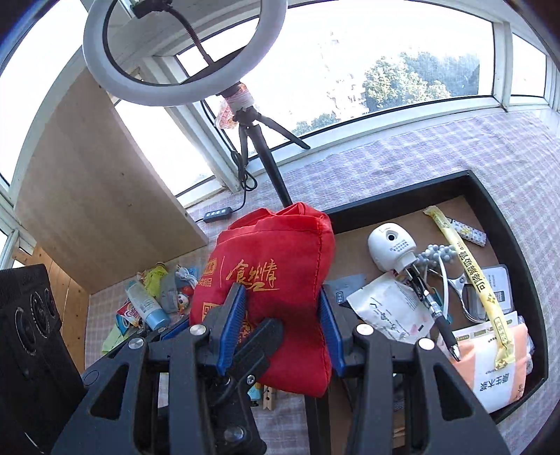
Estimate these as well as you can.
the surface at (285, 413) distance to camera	20.4 cm
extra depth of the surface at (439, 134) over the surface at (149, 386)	29.3 cm
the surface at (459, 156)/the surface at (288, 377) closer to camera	the surface at (288, 377)
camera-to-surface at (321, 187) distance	37.8 cm
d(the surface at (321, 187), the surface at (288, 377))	32.8 cm
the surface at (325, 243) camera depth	10.9 cm
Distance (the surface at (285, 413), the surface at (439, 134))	58.1 cm
